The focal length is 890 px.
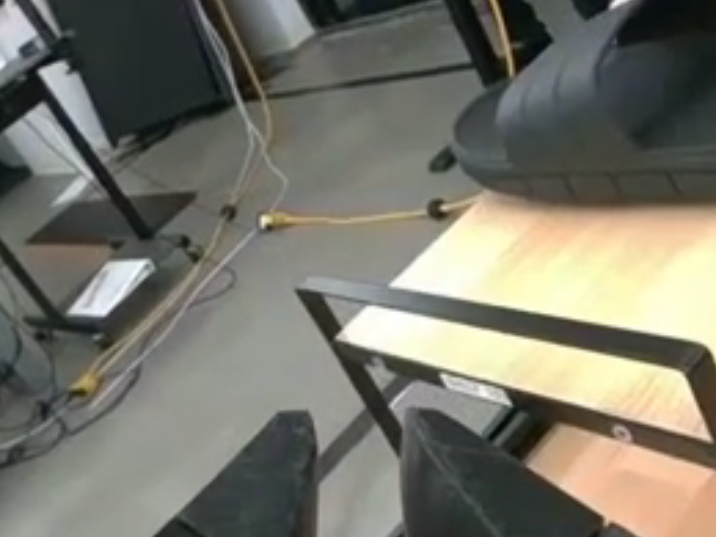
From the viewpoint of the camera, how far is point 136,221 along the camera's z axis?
3.542 metres

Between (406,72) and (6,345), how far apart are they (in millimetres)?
2236

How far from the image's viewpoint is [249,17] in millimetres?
5192

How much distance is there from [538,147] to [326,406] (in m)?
1.890

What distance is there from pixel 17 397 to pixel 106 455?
678 millimetres

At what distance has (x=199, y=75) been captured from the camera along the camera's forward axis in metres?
4.810

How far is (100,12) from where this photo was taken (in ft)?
15.656

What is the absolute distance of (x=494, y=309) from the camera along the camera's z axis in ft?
1.066

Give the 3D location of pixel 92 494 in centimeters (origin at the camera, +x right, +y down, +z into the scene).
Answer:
(-75.4, 63.9, 243.7)

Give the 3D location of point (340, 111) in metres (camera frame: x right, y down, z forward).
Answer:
(-0.096, -0.725, 4.186)

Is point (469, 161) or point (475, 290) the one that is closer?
point (475, 290)

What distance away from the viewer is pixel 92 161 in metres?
3.453

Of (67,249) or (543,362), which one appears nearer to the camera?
(543,362)

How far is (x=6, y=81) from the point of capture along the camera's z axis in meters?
3.005

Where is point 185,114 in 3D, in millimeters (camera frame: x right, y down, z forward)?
(-983, -869, 5009)

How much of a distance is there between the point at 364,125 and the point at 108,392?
5.430 ft

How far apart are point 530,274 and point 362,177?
10.038ft

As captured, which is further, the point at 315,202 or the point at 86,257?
the point at 86,257

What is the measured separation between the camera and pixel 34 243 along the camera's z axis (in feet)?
14.883

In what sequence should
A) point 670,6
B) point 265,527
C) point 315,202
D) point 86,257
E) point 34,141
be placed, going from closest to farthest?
point 265,527 < point 670,6 < point 315,202 < point 86,257 < point 34,141

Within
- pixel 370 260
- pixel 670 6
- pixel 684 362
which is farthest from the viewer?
pixel 370 260

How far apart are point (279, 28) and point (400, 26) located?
2.703ft

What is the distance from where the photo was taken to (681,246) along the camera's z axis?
1.170 ft
